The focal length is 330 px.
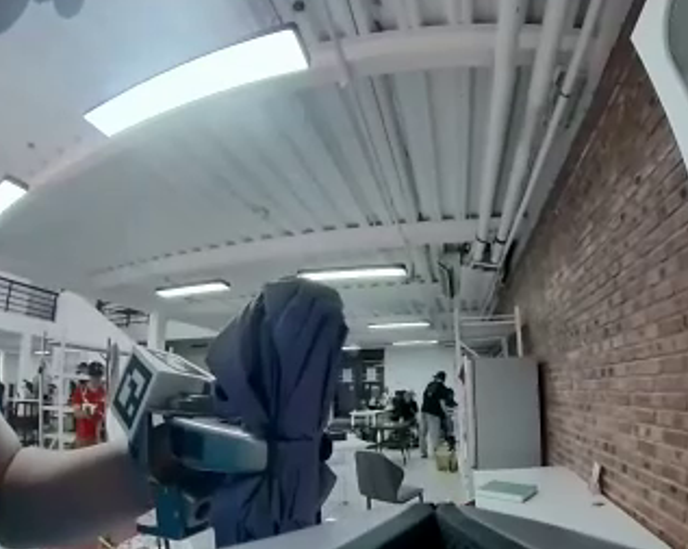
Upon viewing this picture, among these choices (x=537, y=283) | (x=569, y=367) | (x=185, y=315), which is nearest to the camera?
(x=569, y=367)

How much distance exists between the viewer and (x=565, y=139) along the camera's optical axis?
145.1 centimetres

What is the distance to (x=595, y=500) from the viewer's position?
896 mm

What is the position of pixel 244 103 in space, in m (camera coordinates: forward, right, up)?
(2.017, -0.627, 1.039)

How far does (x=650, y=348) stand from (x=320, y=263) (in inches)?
132.57

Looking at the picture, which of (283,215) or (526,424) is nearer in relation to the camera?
(526,424)

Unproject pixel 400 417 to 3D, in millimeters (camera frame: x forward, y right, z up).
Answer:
(4118, 713, -1937)

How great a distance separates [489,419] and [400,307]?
7.789 ft

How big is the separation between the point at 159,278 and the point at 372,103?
3777 millimetres

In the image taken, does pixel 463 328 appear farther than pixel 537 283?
Yes

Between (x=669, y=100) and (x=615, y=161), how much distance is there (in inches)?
35.23

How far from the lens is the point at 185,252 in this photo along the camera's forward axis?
417.7 cm

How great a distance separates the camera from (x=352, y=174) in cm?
267.6

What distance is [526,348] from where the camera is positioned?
260.1cm

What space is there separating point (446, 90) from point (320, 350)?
2.018 meters

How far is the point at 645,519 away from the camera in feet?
1.972

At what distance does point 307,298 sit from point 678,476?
1156 mm

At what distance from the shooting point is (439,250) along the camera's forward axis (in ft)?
12.189

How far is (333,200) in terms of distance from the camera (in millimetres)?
3060

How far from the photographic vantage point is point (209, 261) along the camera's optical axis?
401.9 cm

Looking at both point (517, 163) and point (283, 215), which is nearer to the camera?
point (517, 163)

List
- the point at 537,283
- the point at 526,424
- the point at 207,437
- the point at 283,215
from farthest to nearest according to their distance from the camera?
the point at 283,215, the point at 537,283, the point at 526,424, the point at 207,437

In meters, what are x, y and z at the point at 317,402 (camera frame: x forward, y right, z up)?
(0.221, -0.021, -0.088)
